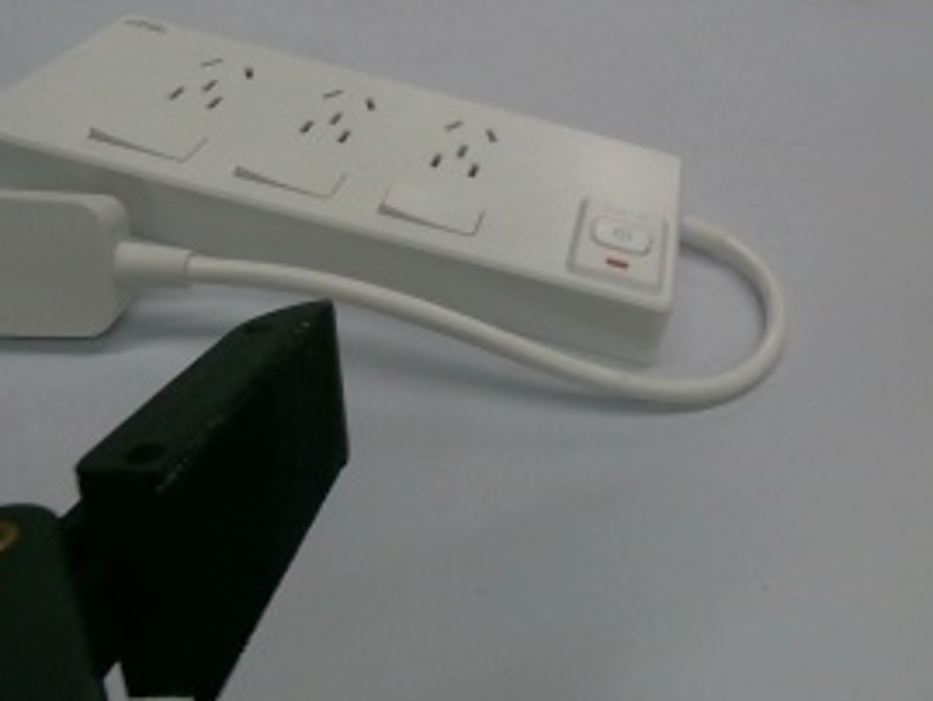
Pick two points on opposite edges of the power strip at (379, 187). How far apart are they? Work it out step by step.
Physical span ~ 21.0 cm
Endpoints: (6, 91), (671, 263)
Span in the image = sqrt((671 - 6)**2 + (263 - 91)**2) = 687 px
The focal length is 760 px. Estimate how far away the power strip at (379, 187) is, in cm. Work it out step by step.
Depth = focal length * physical span / span in the image = 760 * 21.0 / 687 = 23.2 cm
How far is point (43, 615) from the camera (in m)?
0.05
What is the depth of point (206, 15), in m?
0.34
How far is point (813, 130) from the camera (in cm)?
37.4
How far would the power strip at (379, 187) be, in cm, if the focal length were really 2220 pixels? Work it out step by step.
Depth = focal length * physical span / span in the image = 2220 * 21.0 / 687 = 67.9 cm
